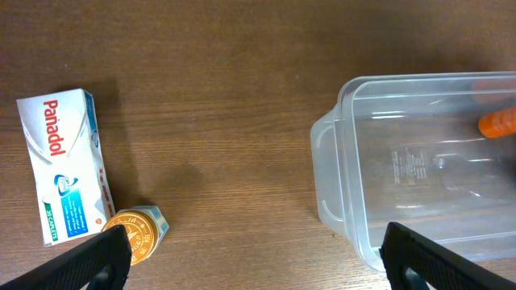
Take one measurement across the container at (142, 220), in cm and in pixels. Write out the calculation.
Real size ≈ 3.7 cm
Opposite edges: (122, 210), (155, 249)
Size in pixels = sqrt((155 - 122)^2 + (249 - 210)^2) = 51 px
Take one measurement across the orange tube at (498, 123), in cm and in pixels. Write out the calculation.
Real size ≈ 2.6 cm
Opposite edges: (495, 112), (502, 135)
Size in pixels = sqrt((502 - 495)^2 + (135 - 112)^2) = 24 px
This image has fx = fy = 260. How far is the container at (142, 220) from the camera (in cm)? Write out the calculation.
Distance from the camera = focal length * real size / size in pixels = 260 * 3.7 / 51 = 18.9 cm
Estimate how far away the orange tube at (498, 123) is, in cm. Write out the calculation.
Distance from the camera = focal length * real size / size in pixels = 260 * 2.6 / 24 = 28.2 cm
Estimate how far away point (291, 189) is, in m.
0.27
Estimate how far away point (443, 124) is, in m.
0.30
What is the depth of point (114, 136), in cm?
24.6
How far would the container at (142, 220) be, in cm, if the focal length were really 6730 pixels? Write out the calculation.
Distance from the camera = focal length * real size / size in pixels = 6730 * 3.7 / 51 = 488.3 cm
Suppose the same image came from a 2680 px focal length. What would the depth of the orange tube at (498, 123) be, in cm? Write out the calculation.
Distance from the camera = focal length * real size / size in pixels = 2680 * 2.6 / 24 = 290.3 cm
